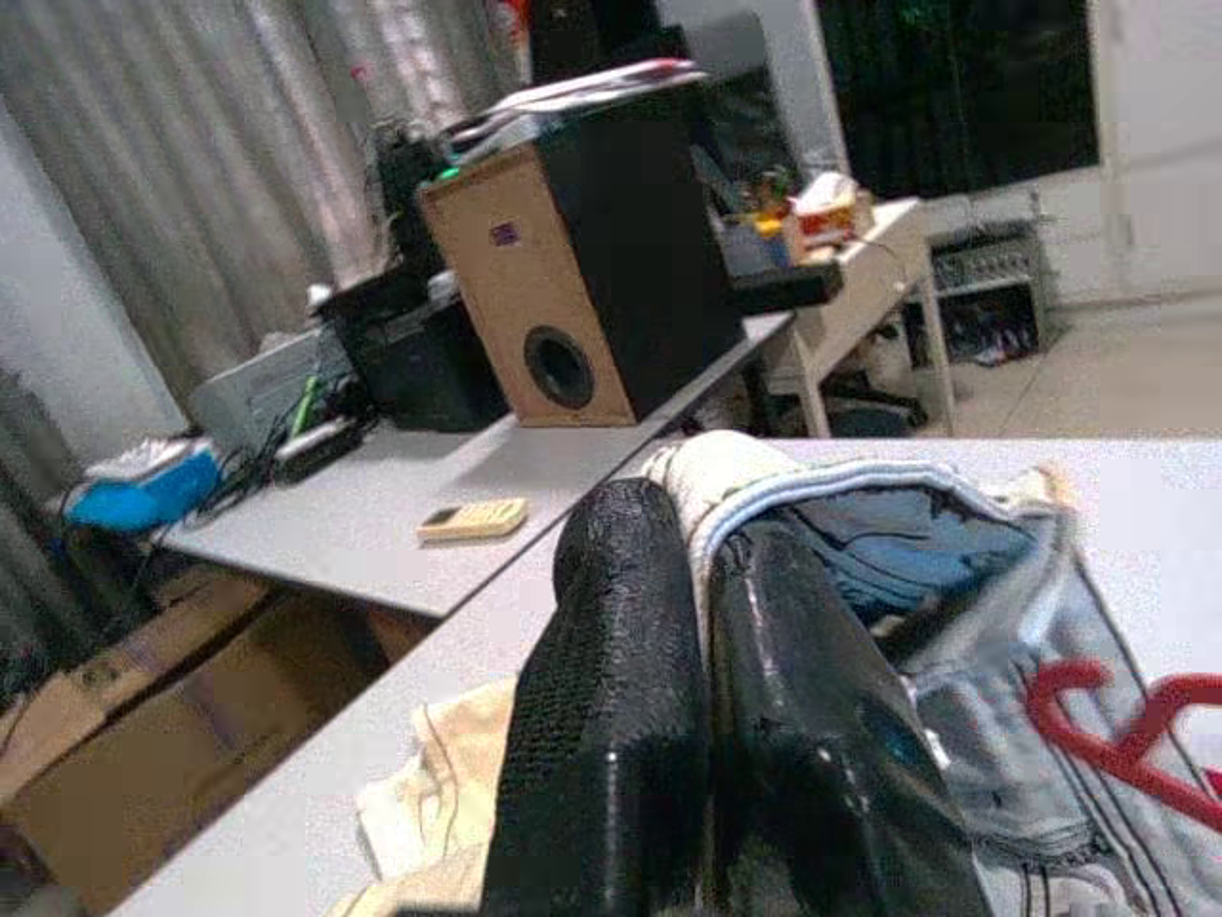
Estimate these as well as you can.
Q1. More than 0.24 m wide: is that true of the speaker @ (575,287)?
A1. Yes

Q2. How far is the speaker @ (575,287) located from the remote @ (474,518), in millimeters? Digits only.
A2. 270

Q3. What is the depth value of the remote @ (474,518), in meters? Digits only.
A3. 0.783

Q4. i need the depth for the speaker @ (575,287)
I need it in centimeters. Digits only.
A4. 83.7

